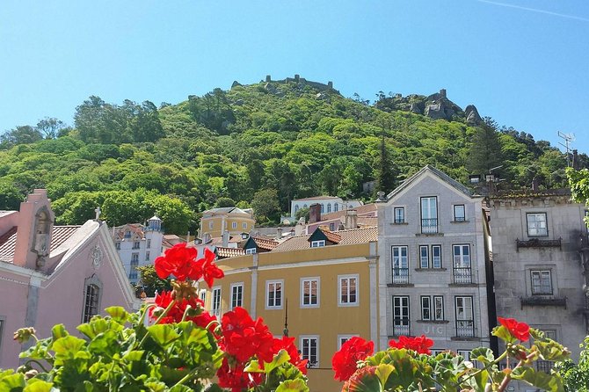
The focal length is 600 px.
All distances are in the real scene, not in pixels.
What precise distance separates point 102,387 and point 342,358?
3161 mm

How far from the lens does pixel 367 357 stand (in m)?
5.14

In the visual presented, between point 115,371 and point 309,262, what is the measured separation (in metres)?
30.6

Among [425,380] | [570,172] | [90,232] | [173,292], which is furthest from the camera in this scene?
[90,232]

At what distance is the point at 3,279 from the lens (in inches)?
690

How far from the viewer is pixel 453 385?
4770 millimetres

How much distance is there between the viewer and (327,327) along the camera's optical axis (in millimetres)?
31516

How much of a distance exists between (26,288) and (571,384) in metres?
15.7

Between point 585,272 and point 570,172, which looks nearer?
point 570,172

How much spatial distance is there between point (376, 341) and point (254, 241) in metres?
10.8

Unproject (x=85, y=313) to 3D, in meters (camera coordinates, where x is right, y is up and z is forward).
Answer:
(-7.26, -4.08, 20.73)

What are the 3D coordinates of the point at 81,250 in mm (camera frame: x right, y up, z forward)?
(-7396, -1876, 20688)

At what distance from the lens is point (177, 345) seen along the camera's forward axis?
3117 millimetres

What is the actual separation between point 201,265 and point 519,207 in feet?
96.1

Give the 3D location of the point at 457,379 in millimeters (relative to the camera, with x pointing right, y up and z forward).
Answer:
(1287, -1447, 4707)

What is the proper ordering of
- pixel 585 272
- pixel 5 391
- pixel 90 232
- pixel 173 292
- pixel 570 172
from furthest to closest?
pixel 585 272 → pixel 90 232 → pixel 570 172 → pixel 173 292 → pixel 5 391

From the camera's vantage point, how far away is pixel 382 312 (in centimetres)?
3050

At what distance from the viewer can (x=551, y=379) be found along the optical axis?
13.8 ft

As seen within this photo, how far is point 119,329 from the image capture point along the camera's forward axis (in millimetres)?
3326

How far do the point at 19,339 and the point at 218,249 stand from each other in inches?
1413

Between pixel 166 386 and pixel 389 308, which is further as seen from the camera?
pixel 389 308

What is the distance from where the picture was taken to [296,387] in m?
3.57

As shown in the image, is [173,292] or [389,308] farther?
[389,308]
